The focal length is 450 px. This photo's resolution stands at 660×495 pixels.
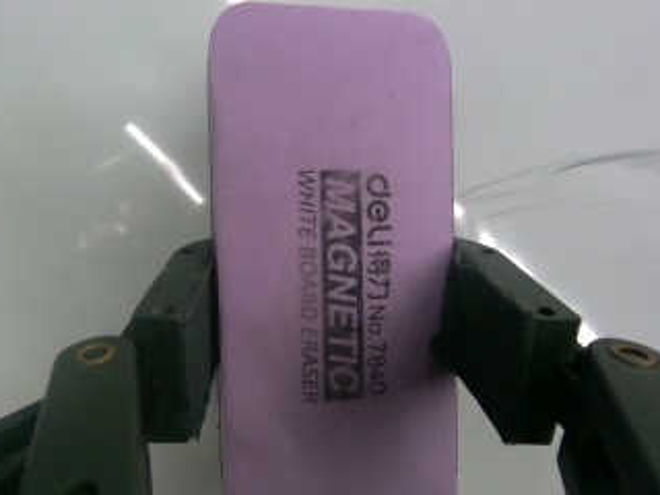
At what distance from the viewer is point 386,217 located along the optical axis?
0.090m

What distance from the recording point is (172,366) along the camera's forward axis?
0.222 feet

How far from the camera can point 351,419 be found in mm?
92

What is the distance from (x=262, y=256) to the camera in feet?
0.282

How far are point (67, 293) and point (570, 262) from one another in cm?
23.2

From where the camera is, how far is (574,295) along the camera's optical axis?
0.224 m

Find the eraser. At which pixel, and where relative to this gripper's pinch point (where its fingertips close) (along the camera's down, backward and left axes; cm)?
(331, 207), offset (-1.4, 2.5, -0.1)

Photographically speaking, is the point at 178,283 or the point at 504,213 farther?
the point at 504,213

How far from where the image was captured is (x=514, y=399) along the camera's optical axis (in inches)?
2.97

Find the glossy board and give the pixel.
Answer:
(9,155)

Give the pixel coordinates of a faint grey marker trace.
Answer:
[595,163]

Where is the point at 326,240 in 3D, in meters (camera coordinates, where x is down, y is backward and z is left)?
(-0.001, -0.088, 0.001)

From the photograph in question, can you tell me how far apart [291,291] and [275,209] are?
16 millimetres

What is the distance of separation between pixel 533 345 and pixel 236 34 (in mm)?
75

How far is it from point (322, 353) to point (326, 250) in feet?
0.067

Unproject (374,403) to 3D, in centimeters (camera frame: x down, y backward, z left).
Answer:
(3.2, -9.3, -0.9)

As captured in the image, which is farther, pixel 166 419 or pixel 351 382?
pixel 351 382

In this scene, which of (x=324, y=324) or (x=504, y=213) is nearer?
(x=324, y=324)

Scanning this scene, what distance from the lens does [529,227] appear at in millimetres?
221

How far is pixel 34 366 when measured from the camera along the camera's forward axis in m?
0.180
